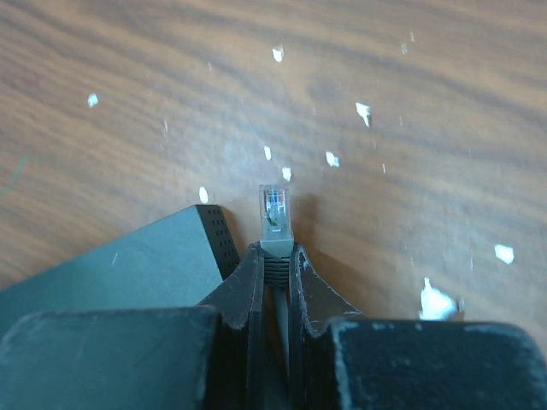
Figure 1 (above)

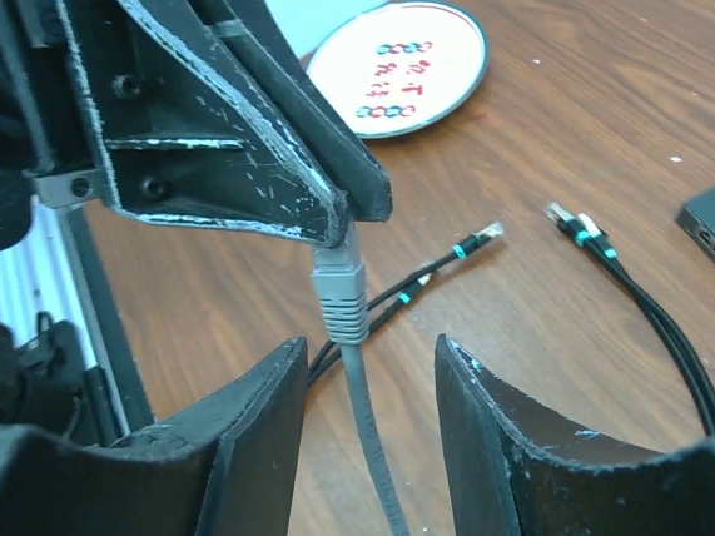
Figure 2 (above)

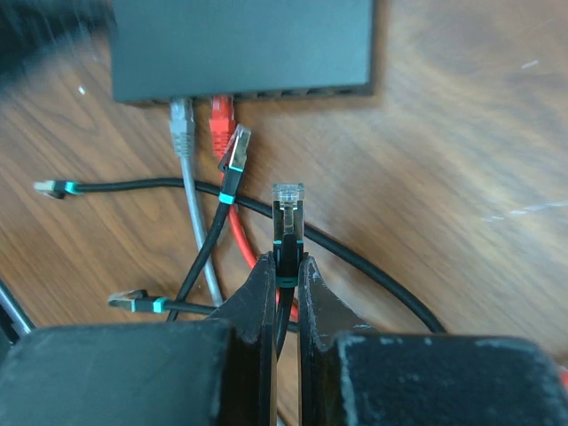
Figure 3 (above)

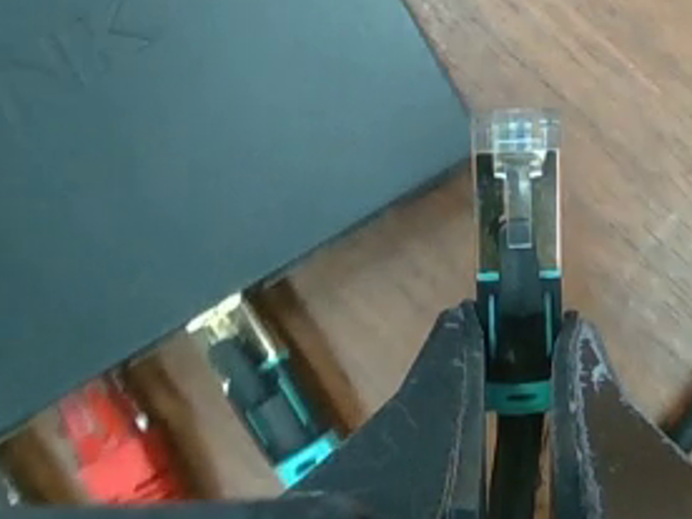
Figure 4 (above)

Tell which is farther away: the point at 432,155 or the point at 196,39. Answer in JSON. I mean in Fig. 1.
{"estimate": "point at 196,39"}

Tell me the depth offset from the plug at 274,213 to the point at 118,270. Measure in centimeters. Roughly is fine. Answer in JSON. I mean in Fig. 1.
{"estimate_cm": 2}

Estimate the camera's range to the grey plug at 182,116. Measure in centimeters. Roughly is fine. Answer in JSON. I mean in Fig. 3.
{"estimate_cm": 21}

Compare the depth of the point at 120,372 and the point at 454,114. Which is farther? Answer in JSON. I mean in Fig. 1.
{"estimate": "point at 454,114"}

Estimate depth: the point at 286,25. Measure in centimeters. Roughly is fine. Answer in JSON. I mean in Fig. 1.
{"estimate_cm": 15}

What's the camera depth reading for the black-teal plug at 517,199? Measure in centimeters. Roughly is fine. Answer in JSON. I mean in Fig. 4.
{"estimate_cm": 13}

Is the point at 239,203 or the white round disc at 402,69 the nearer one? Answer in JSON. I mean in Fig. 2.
{"estimate": "point at 239,203"}

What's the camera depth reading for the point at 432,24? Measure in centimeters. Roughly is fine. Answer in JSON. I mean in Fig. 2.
{"estimate_cm": 55}

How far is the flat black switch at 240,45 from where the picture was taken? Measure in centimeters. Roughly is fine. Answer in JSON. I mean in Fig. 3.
{"estimate_cm": 18}

